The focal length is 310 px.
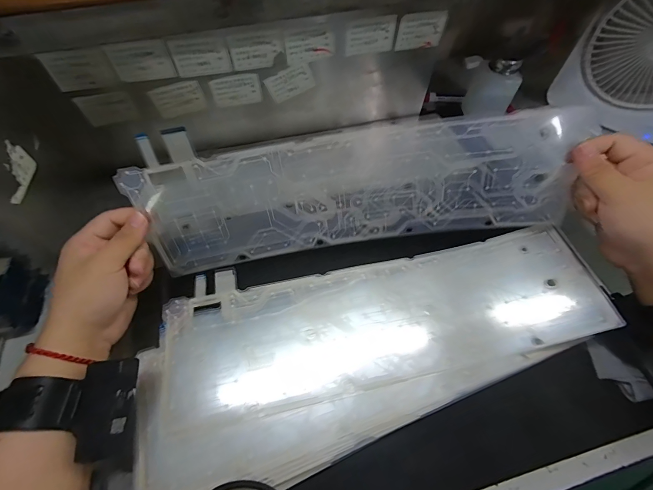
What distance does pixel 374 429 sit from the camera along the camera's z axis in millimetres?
274

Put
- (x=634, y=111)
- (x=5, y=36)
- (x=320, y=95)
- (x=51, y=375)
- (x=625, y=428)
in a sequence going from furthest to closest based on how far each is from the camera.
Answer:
(x=634, y=111) → (x=320, y=95) → (x=625, y=428) → (x=51, y=375) → (x=5, y=36)

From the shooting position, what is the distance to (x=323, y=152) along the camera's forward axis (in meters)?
0.301

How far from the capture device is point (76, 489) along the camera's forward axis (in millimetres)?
234

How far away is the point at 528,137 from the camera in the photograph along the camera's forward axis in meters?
0.292

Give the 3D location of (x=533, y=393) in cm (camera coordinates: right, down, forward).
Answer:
(20.1, 14.4, 30.3)

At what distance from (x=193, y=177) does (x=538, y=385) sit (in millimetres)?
388

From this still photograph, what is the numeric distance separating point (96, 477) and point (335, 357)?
8.48 inches

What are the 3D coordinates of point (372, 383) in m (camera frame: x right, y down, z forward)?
(0.043, 0.128, 0.290)

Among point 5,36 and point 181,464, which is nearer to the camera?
point 5,36

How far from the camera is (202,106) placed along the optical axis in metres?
0.397

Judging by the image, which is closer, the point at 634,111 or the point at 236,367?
the point at 236,367

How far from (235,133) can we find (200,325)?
10.46 inches

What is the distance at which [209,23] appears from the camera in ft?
0.765

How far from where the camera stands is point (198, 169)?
0.290 meters

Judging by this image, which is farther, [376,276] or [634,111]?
[634,111]

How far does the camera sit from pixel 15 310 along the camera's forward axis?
1.036ft

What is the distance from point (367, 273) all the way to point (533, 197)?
0.189m

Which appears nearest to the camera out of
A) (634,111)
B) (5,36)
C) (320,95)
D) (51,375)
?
(5,36)

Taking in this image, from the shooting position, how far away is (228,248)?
1.121ft

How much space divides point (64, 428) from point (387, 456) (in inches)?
10.30

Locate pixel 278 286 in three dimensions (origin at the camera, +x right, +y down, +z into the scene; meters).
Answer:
(-0.052, 0.046, 0.342)

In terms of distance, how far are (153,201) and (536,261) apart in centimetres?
39.8
